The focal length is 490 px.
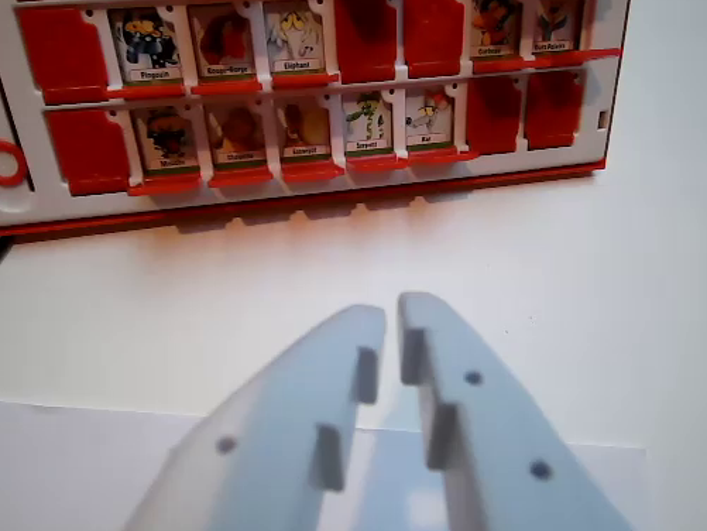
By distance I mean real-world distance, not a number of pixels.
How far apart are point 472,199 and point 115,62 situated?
7.09 inches

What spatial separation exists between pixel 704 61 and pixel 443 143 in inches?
7.77

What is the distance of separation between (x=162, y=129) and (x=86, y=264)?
0.245ft

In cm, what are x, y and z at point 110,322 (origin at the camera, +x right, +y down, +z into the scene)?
(-11.0, 2.6, 22.1)

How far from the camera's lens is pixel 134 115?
0.707ft

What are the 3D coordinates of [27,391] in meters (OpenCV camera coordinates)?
(-0.138, 0.054, 0.206)

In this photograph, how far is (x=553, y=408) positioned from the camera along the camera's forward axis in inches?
8.55

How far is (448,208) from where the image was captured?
0.257 meters

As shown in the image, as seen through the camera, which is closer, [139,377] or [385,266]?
[139,377]

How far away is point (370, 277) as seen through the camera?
0.238m

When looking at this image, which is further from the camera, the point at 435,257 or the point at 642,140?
the point at 642,140

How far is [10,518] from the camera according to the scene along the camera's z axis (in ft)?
0.609

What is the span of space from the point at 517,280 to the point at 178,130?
0.577 feet

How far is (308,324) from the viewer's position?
8.94 inches

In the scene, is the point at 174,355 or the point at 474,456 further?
the point at 174,355

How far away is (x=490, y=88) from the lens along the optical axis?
236mm

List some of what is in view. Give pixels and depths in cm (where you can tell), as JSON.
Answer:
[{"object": "white table", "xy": [679, 304], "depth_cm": 24.2}, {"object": "red ring marker", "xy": [3, 164]}]

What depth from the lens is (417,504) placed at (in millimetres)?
192
